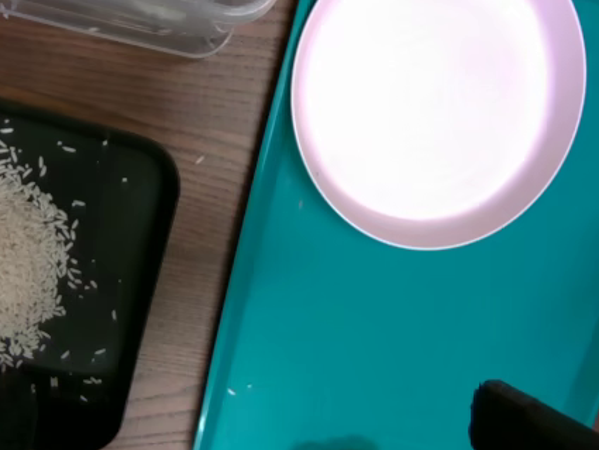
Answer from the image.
Question: From this vantage point, how far off is pixel (54, 313)?
Answer: The distance from the camera to pixel (54, 313) is 26.6cm.

Question: how about pixel (433, 191), is it farther than 70cm from the camera
True or false?
Answer: false

Question: Which one is more distant from the lens: pixel (3, 302) or pixel (196, 388)?
Answer: Between pixel (3, 302) and pixel (196, 388), the one lying at greater depth is pixel (196, 388).

Question: What's the depth to pixel (92, 303)?
Answer: The distance between the lens and pixel (92, 303) is 27.1cm.

Question: Pixel (54, 313) and pixel (92, 303): distance?
Answer: Straight-line distance, pixel (54, 313) to pixel (92, 303): 2.3cm.

Question: how far away is pixel (181, 357) from the camera in this shot
Answer: The camera is separated from pixel (181, 357) by 29.5cm.

Question: How much is the distance from pixel (433, 191) to pixel (181, 357)?
Answer: Pixel (433, 191) and pixel (181, 357) sit about 19.9cm from each other.

